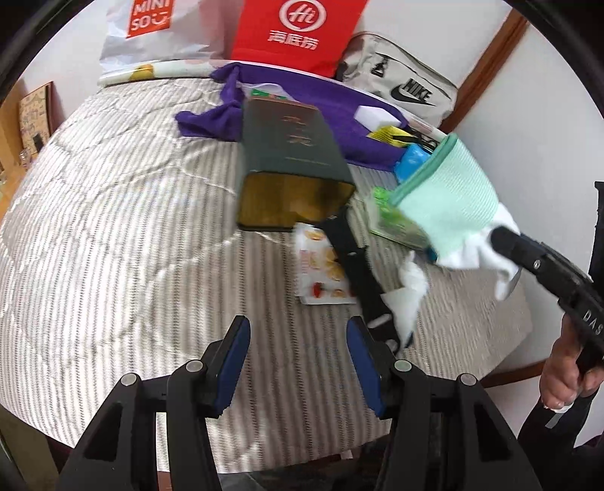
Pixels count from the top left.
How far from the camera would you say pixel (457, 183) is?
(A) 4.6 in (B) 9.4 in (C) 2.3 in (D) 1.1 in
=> (A) 4.6 in
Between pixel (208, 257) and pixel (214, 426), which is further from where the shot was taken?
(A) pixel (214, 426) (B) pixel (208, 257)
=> (B) pixel (208, 257)
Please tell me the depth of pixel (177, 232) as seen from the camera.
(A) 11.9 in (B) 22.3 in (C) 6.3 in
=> (C) 6.3 in
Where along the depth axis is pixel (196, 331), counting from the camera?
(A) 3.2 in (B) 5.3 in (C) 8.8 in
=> (B) 5.3 in
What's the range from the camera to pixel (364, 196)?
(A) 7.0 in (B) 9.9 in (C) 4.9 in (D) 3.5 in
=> (B) 9.9 in
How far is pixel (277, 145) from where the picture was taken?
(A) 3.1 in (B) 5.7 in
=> (B) 5.7 in
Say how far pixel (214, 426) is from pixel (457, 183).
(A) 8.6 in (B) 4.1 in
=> (A) 8.6 in
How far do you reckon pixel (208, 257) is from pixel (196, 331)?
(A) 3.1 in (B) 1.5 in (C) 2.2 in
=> (C) 2.2 in
